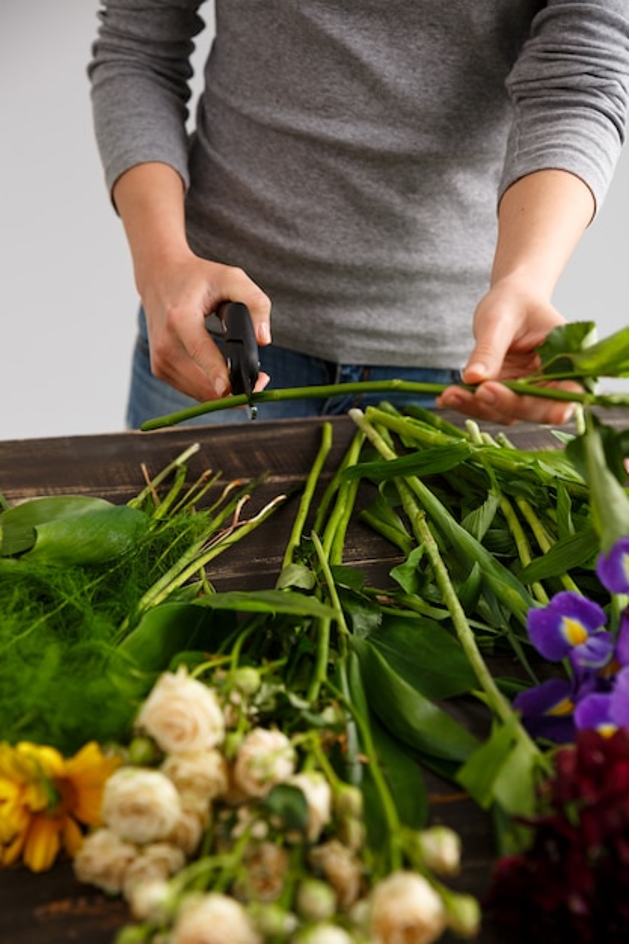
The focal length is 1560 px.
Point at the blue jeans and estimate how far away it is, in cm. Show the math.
Pixel: (281, 379)
Edge pixels: (130, 391), (459, 379)
Apparent size = sqrt((459 - 130)^2 + (391 - 379)^2) = 329 px
Actual size: about 31.7 cm
Depth = focal length * actual size / apparent size = 1560 * 31.7 / 329 = 150.3 cm
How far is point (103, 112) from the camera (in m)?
1.414
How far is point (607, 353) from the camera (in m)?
0.944
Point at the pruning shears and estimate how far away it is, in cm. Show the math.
Pixel: (240, 349)
Edge pixels: (233, 302), (252, 418)
Apparent size = sqrt((252 - 233)^2 + (418 - 302)^2) = 118 px
Actual size: about 8.4 cm
Depth = focal length * actual size / apparent size = 1560 * 8.4 / 118 = 111.1 cm
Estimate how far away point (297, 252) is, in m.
1.443
